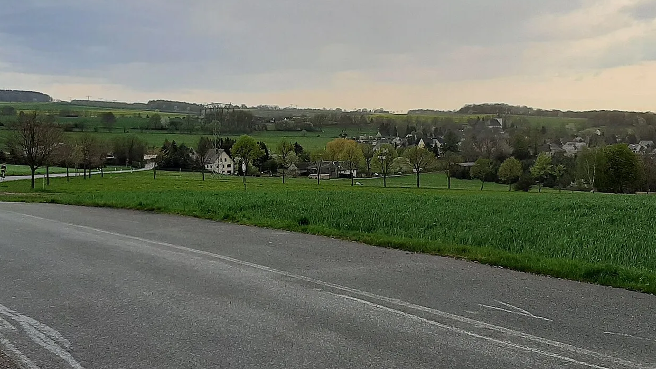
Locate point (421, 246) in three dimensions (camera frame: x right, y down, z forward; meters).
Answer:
(1.68, 1.13, 12.18)

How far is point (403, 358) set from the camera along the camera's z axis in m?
5.57

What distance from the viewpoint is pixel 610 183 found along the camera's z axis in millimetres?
81017

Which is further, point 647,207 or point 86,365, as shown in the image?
point 647,207

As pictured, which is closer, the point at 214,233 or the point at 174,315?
the point at 174,315

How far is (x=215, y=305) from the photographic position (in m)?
7.38

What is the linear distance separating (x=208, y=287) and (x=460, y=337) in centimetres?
348

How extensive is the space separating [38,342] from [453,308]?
430 centimetres

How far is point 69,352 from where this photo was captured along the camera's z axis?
5.58 meters

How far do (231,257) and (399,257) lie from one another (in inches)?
112

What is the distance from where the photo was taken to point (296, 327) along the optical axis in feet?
21.4

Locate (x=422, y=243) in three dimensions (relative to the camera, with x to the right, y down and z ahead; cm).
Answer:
(172, 108, 1236)

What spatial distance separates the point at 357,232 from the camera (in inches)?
565

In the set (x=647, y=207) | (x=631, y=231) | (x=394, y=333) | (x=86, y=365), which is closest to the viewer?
(x=86, y=365)

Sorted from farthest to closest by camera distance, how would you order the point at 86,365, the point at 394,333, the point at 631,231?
the point at 631,231
the point at 394,333
the point at 86,365

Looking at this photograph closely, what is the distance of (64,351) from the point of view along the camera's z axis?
18.4ft

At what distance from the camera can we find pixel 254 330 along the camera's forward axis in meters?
6.37

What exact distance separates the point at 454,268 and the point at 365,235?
371 cm

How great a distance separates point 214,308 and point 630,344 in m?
4.11

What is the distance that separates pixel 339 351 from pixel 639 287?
5.07 metres

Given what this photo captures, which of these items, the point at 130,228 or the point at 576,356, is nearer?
the point at 576,356

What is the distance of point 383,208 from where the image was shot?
18786 millimetres

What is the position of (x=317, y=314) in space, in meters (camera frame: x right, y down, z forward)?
(-0.12, 1.37, 7.04)
